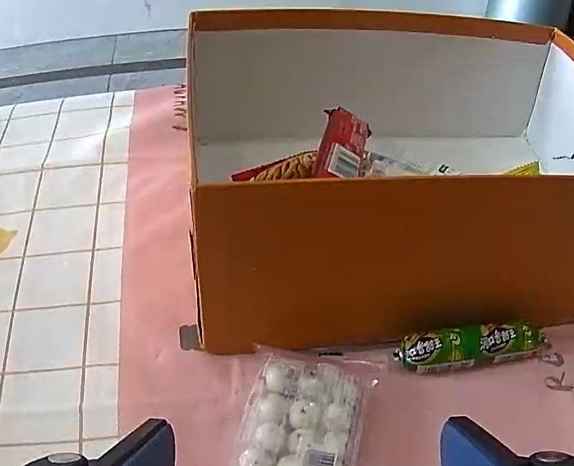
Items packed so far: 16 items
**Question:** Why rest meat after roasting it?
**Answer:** Resting lets the juices settle, so the meat stays moist when cut.

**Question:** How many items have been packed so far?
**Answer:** 16 items have been packed so far.

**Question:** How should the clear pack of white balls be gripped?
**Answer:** Gently, without squashing the balls

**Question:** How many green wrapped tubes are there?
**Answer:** Just one

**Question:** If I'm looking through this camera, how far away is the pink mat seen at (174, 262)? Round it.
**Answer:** 39 cm

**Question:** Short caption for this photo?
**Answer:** Snacks in and around an open box

